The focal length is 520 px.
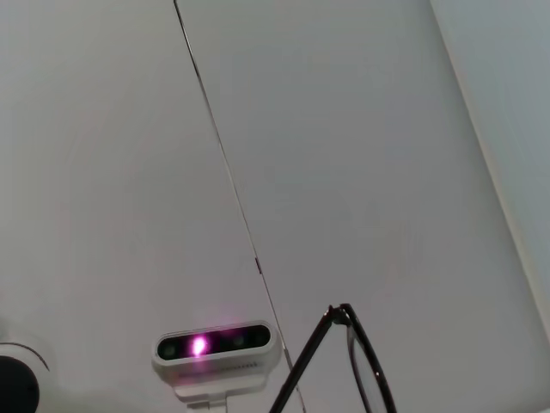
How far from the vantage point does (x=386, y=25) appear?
790 millimetres

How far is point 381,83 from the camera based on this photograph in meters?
0.787

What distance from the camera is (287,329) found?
2.505 feet

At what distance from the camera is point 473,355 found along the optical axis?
774mm

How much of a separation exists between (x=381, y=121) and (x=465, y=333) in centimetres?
33.8

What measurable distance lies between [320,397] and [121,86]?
539mm

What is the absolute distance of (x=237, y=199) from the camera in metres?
0.766

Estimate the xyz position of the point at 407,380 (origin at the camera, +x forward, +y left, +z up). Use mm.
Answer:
(768, -186, -253)

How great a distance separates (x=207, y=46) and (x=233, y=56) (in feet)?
0.134

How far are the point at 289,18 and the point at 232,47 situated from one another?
96mm

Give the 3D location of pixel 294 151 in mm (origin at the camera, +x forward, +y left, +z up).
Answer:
(775, -20, 83)

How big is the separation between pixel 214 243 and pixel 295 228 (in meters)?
0.121

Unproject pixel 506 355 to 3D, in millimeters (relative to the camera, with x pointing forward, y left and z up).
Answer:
(776, -333, -219)

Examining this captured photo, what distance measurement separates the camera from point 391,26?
0.791 metres

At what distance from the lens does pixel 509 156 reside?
755 mm

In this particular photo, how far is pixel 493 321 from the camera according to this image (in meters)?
0.779

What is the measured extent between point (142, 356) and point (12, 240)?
246 mm

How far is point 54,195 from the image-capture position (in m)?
0.751
